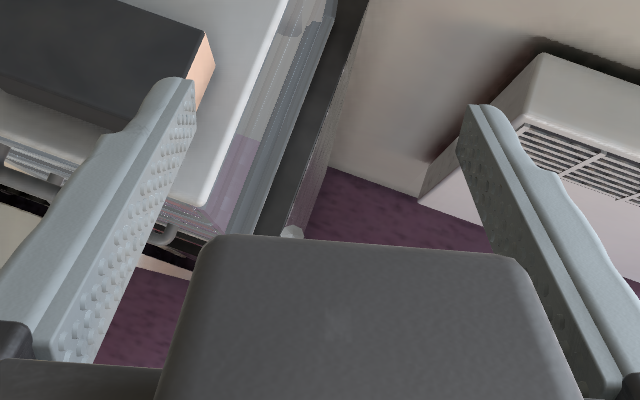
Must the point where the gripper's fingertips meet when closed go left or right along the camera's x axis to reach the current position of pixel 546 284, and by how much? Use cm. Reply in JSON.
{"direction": "right", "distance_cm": 3.9}

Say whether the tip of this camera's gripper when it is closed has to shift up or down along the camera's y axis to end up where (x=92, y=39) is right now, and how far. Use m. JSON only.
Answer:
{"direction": "up", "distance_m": 0.044}

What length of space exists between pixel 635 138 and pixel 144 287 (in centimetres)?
103.3

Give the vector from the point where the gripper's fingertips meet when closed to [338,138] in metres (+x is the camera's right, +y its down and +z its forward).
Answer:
(0.034, -0.098, 0.928)

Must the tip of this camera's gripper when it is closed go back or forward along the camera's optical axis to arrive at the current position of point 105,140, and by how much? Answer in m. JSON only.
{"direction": "back", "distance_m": 0.041}

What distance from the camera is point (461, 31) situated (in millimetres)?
603

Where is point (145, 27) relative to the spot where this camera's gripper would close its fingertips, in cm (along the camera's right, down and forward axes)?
(-7.9, -5.0, 7.0)

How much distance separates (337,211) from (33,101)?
1055mm

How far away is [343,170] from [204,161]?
105.2 centimetres

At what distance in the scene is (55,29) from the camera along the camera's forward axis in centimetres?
23.5

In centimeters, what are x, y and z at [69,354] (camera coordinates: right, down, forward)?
(-3.8, 2.4, 8.4)

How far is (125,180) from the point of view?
0.114m

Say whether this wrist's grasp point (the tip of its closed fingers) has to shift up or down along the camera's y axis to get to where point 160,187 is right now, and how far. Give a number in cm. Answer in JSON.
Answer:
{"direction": "down", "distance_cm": 2.3}

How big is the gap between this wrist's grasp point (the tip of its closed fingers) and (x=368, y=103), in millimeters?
727

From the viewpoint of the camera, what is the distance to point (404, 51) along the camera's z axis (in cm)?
68.5

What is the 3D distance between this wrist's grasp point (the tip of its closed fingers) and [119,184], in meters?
0.074

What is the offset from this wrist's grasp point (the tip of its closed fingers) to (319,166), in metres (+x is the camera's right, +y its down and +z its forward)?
(-0.004, -0.024, 0.633)

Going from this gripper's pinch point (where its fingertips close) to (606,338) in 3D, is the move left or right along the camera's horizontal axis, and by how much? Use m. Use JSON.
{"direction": "right", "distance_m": 0.043}

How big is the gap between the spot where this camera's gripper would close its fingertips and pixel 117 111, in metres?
0.109

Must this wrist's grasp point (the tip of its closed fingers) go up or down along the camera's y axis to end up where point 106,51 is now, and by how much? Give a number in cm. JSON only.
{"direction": "up", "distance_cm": 3.8}
